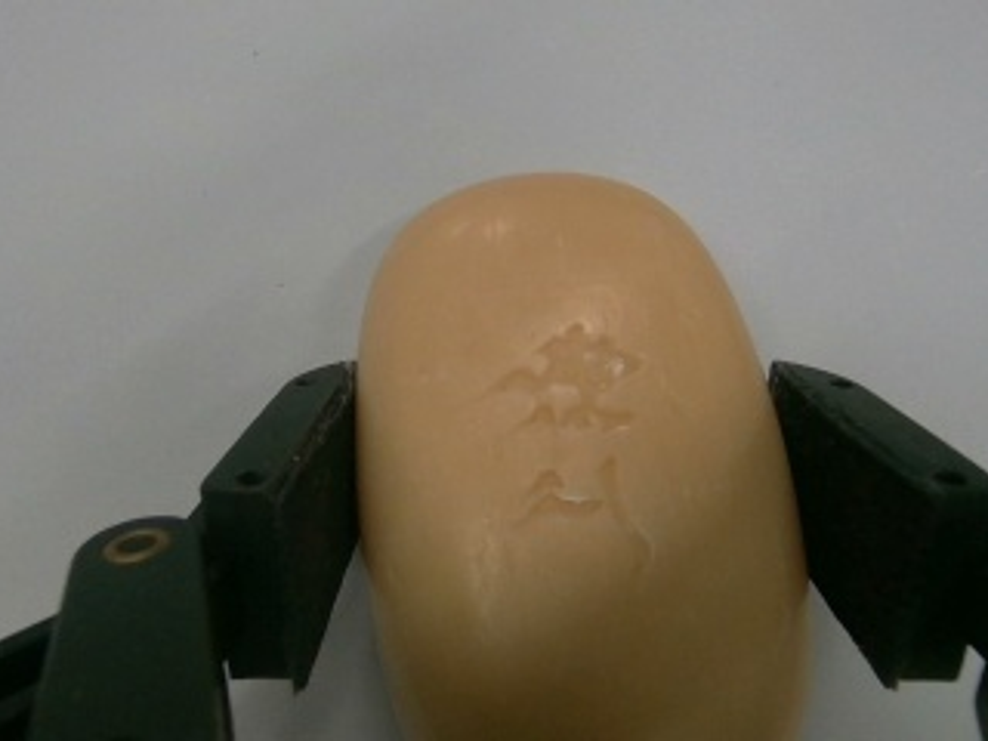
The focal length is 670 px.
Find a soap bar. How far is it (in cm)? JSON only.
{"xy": [581, 548], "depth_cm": 7.2}
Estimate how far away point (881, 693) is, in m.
0.094
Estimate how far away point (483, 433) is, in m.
0.077
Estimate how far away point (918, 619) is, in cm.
6.8
